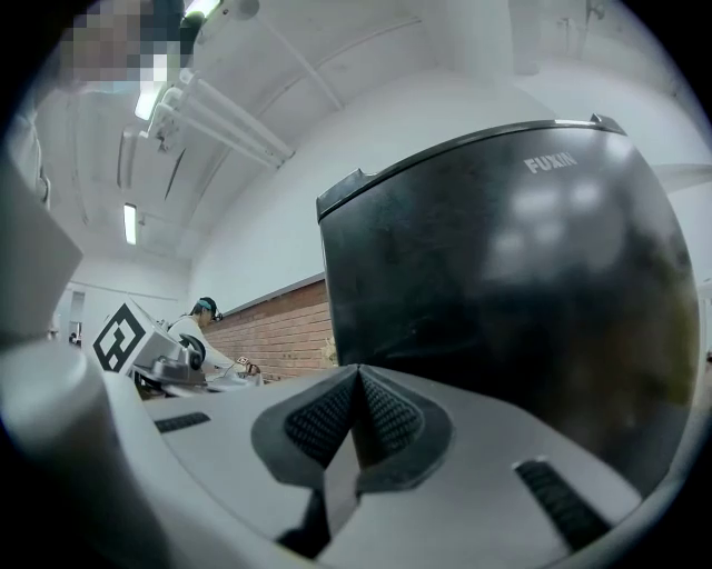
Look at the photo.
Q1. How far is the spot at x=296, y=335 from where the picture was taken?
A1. Approx. 116.5 centimetres

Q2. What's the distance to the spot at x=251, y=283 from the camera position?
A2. Approx. 135.2 centimetres

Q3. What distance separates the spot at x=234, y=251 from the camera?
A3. Approx. 167.9 centimetres

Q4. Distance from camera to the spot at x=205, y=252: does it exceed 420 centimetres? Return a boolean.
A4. False

